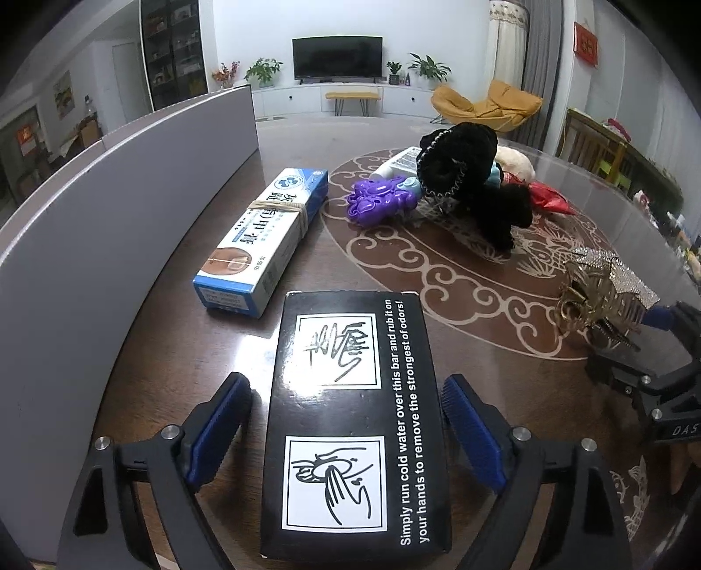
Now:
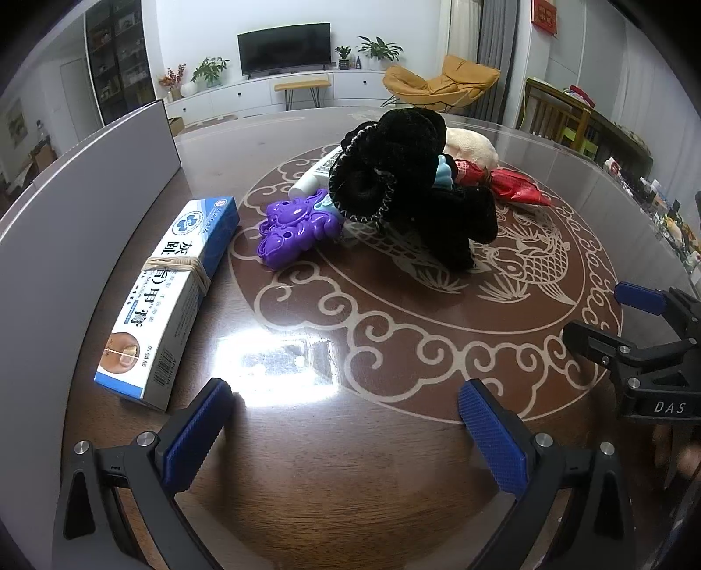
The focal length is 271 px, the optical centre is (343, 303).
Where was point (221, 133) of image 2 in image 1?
[292, 127]
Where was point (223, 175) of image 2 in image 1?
[303, 158]
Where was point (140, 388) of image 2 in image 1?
[251, 285]
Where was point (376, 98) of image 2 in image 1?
[423, 116]
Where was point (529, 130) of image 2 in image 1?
[567, 159]
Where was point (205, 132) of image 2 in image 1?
[275, 124]
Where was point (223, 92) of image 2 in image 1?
[275, 94]
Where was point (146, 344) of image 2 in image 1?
[259, 255]
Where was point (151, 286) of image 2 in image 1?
[260, 219]
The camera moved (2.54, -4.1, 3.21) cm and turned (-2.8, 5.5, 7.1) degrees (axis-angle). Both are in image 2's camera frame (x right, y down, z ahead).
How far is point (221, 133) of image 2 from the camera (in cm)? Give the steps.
Match in image 1: (292, 127)
Lens distortion: too large to triangulate
Depth ≈ 31.4 cm
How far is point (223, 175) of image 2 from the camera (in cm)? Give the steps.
Match in image 1: (303, 158)
Lens distortion: too large to triangulate
Depth ≈ 21.8 cm
